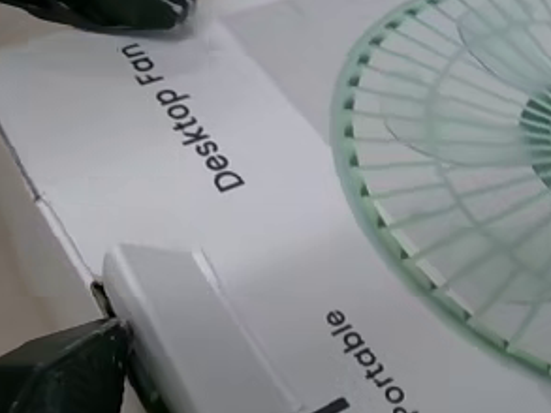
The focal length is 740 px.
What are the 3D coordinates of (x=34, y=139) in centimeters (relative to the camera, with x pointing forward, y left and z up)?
(12.4, 3.8, 1.1)

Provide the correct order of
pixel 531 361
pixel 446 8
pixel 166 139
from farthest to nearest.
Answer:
pixel 446 8 → pixel 166 139 → pixel 531 361

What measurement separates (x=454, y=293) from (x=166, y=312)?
41mm

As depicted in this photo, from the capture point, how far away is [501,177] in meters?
0.12

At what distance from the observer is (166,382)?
0.10m

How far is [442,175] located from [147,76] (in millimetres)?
54

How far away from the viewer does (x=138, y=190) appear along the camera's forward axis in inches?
4.61

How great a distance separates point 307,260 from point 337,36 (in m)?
0.05

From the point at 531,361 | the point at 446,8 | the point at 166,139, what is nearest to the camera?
the point at 531,361

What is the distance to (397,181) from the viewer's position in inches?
4.71

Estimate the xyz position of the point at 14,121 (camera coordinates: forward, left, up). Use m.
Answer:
(0.126, 0.042, 0.014)

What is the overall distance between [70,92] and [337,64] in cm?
4.7

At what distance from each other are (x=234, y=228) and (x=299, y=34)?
0.05 m

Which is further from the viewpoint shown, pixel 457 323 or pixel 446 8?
pixel 446 8

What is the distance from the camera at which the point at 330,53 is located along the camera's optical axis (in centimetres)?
13.9

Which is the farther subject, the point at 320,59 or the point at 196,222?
the point at 320,59

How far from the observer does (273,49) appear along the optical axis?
13.9cm

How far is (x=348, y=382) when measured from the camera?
0.316ft

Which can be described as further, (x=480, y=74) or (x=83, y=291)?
(x=480, y=74)

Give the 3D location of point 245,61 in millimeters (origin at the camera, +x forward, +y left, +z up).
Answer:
(137, 5, 26)

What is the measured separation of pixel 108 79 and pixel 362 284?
0.06 metres

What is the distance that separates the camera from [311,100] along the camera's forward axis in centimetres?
13.1

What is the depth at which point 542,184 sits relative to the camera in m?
0.12
